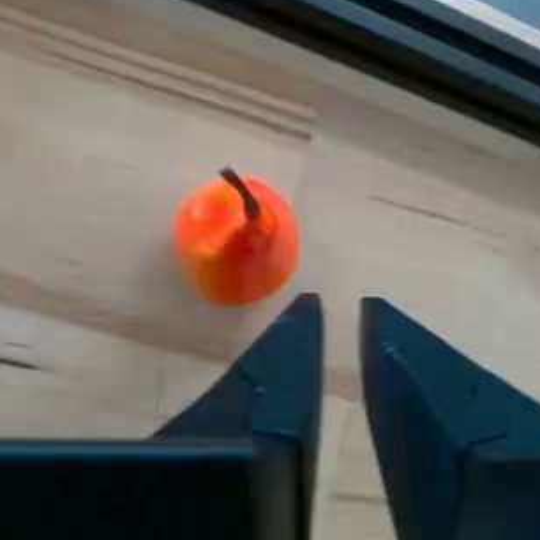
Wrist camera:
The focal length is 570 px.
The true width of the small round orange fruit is three centimetres.
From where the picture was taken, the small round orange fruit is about thirteen centimetres away.
